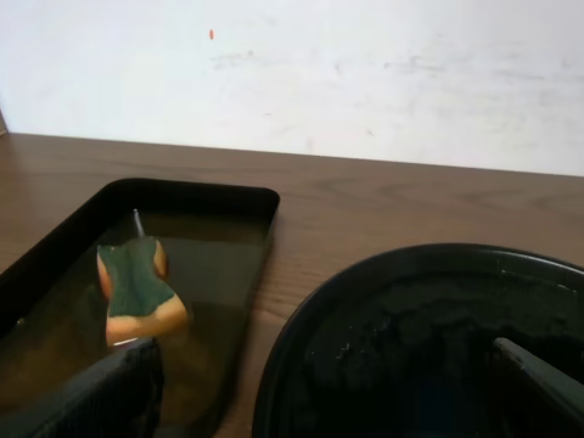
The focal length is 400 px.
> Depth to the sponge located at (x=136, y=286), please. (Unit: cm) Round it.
The sponge located at (x=136, y=286) sits about 32 cm away.
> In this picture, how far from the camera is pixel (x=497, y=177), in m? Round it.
Around 0.57 m.
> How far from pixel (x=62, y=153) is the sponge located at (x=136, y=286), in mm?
They're about 400 mm apart.
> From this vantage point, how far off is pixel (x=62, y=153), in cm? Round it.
About 61 cm.
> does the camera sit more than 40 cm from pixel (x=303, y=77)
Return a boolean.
true
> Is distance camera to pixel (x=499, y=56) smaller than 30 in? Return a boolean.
true
